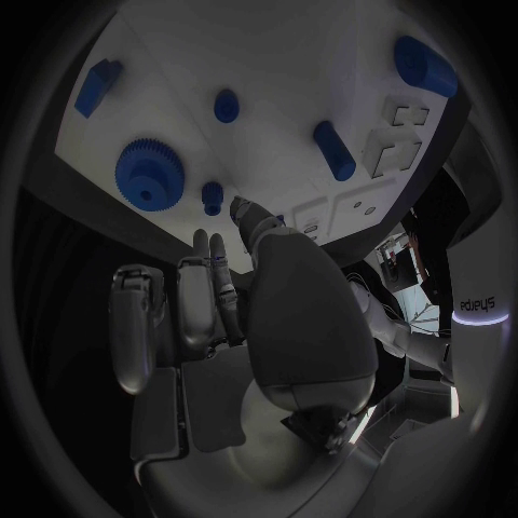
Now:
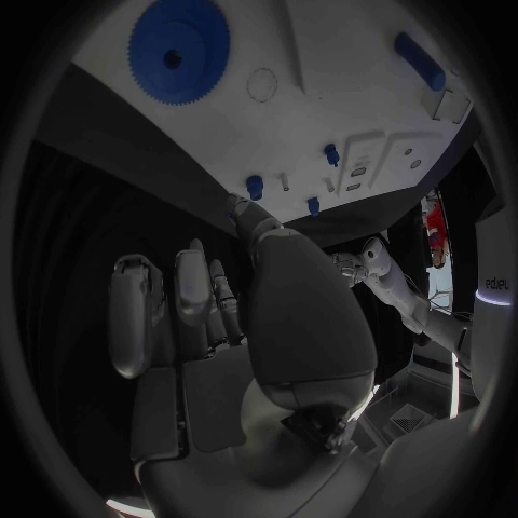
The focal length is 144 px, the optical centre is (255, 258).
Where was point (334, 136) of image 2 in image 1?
[280, 210]
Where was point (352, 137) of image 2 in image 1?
[297, 208]
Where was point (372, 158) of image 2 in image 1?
[321, 217]
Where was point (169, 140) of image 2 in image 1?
[153, 224]
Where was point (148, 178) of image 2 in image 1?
[139, 244]
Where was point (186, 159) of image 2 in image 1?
[166, 234]
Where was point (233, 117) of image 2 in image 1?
[195, 212]
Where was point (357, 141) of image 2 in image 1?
[301, 210]
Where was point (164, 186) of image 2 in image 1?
[151, 249]
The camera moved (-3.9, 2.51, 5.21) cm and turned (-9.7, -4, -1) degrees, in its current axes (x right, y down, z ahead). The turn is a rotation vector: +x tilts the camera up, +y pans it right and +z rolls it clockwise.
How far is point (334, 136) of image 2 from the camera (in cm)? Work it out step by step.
Same point in image 1: (280, 210)
Lens distortion: too large to triangulate
Depth ≈ 12.3 cm
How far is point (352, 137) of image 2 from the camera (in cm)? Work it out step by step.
Same point in image 1: (297, 208)
Lens distortion: too large to triangulate
Depth ≈ 12.0 cm
